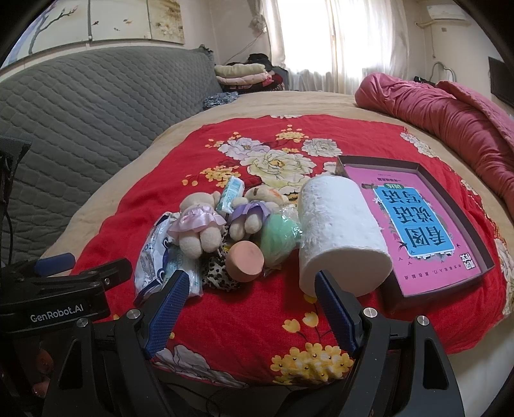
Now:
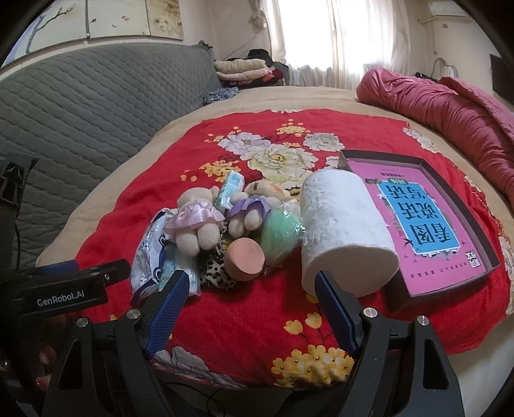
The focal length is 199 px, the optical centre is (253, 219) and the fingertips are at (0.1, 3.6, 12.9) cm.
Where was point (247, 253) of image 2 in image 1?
[247, 256]
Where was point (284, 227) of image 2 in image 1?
[282, 231]
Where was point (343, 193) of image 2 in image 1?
[339, 199]
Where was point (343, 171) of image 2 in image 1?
[339, 177]
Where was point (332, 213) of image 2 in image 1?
[328, 218]
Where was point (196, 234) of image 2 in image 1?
[198, 237]
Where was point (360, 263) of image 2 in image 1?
[355, 265]
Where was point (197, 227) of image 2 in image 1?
[200, 230]
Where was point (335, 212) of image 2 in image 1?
[331, 216]
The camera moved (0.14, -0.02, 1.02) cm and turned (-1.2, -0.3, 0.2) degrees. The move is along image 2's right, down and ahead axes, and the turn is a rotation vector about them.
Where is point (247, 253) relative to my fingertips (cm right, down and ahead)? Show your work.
Match in image 1: (247, 256)
Lens distortion: small
Without the rotation = (247, 256) rotated by (1.2, 0.3, -0.2) degrees = (248, 252)
Parallax in x = 248 - 247 = 1 px, too small to triangulate
Estimated depth ~ 18.0 cm
Right of the camera = (x - centre x) * depth / focal length = (247 - 253) * 18.0 / 199 = -0.5 cm
Down from the camera = (y - centre y) * depth / focal length = (253 - 219) * 18.0 / 199 = 3.1 cm
Offset = (right, down, depth) - fingertips = (-0.5, 3.1, 18.0) - (0.1, 3.6, 12.9) = (-0.6, -0.5, 5.1) cm
Between the fingers? no
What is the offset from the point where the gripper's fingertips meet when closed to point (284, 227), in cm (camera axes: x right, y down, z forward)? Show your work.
Match in image 1: (282, 231)
Lens distortion: small
Without the rotation = (282, 231) rotated by (1.2, 0.3, -0.2) degrees = (283, 227)
Parallax in x = 283 - 284 = -1 px, too small to triangulate
Estimated depth ~ 19.3 cm
Right of the camera = (x - centre x) * depth / focal length = (284 - 253) * 19.3 / 199 = 3.0 cm
Down from the camera = (y - centre y) * depth / focal length = (227 - 219) * 19.3 / 199 = 0.8 cm
Offset = (right, down, depth) - fingertips = (3.0, 0.8, 19.3) - (0.1, 3.6, 12.9) = (2.9, -2.8, 6.4) cm
Between the fingers? no
